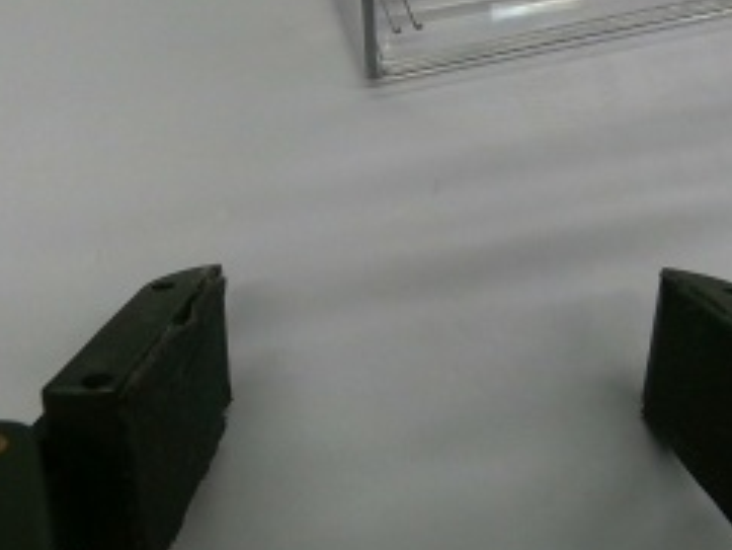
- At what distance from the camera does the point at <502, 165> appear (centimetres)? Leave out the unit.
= 12.9
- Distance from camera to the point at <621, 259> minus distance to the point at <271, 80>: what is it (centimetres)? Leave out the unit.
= -2.3
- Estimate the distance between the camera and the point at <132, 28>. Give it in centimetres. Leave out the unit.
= 15.0
